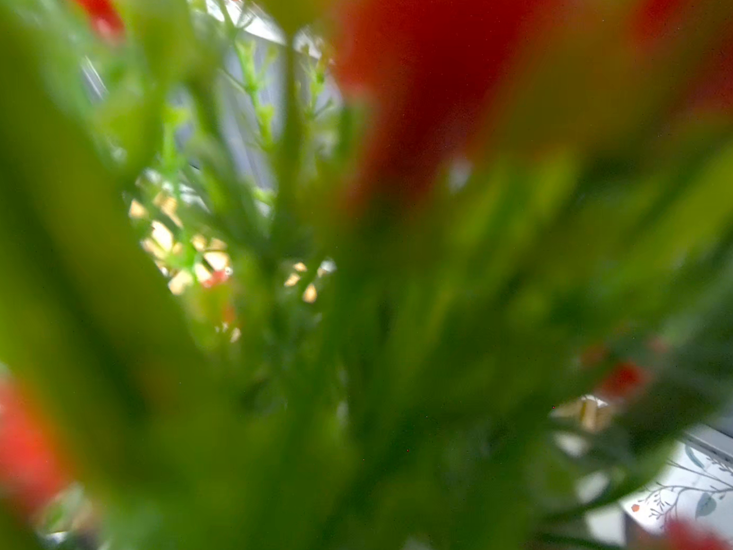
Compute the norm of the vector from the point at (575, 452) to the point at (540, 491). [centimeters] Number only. 1.0
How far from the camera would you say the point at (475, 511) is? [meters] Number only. 0.061
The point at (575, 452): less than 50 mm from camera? nope
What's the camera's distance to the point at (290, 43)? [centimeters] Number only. 6.0
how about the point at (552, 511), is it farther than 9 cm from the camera nope
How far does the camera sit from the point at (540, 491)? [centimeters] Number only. 6.5
